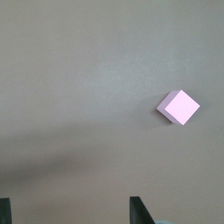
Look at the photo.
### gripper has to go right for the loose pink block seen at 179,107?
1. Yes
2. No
1. Yes

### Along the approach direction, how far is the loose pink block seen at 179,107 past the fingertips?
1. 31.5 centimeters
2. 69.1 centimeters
1. 31.5 centimeters

